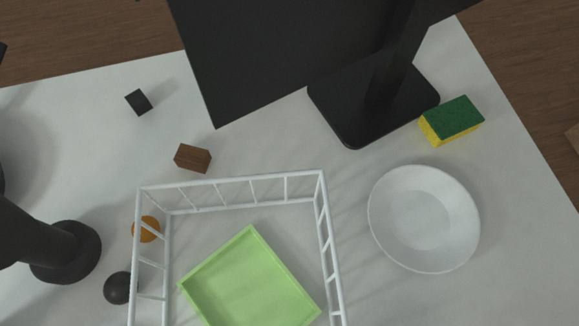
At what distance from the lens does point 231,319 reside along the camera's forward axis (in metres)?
0.53

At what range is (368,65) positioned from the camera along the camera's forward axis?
28.10 inches

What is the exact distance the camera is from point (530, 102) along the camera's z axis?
5.284 ft

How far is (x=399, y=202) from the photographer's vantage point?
606mm

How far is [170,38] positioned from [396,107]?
141.6 cm

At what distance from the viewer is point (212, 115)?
1.526ft

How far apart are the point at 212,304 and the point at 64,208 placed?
0.990ft

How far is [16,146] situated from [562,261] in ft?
3.13

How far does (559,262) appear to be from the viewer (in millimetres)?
572

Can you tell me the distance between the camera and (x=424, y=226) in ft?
1.94

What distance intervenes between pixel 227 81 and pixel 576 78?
6.240 feet

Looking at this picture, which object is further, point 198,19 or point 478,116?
point 478,116

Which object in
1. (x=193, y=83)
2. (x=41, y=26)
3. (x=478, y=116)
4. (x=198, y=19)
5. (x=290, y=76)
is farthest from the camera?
(x=41, y=26)

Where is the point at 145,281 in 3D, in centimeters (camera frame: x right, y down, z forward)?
(-22.3, 18.3, 55.6)

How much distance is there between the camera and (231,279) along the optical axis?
0.56 metres

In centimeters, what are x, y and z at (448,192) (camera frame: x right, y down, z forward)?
(26.8, 5.0, 60.5)

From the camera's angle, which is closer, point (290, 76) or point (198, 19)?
point (198, 19)
